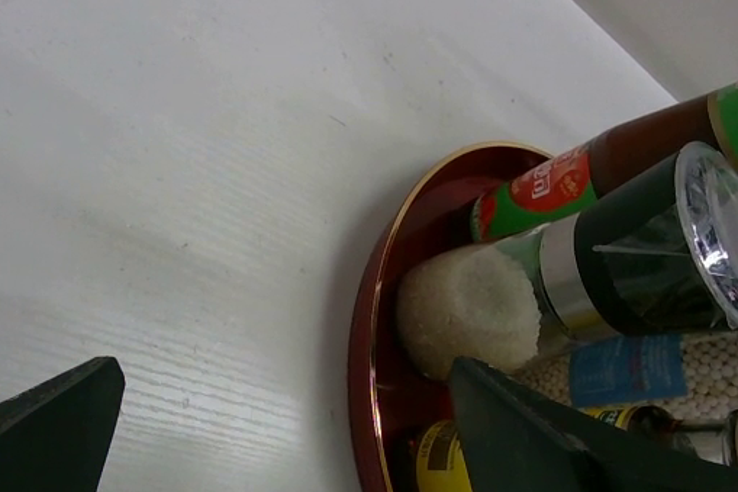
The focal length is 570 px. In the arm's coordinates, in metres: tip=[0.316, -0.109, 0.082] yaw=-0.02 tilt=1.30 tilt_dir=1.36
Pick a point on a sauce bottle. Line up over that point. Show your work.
Sauce bottle: at (732, 118)
Where the gripper would land: (179, 409)
Gap right in the image: about 0.144 m
Gap up in the image: about 0.097 m
Image right, in the arm's axes = (cos(yaw), sin(yaw)) = (cos(-0.02), sin(-0.02)) = (1.000, -0.020)
Image up, in the arm's axes = (-sin(yaw), cos(yaw)) = (0.020, 1.000)
Move = gap right * image right + gap up * image up = 0.144 * (1.000, -0.020) + 0.097 * (0.020, 1.000) = (0.146, 0.094) m
Goal = tip + move = (0.316, -0.109) + (0.146, 0.094) = (0.462, -0.015) m
Length of the move = sqrt(0.146^2 + 0.094^2) = 0.174 m
Lined up before moving (within 0.02 m)? 0.174 >= 0.02, so no
